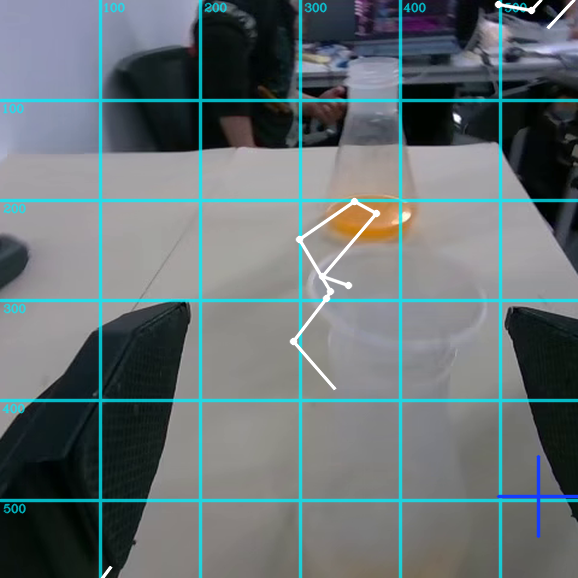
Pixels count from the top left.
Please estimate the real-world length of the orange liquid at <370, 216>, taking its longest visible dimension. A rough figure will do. 9 cm
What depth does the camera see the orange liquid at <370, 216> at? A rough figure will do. 49 cm
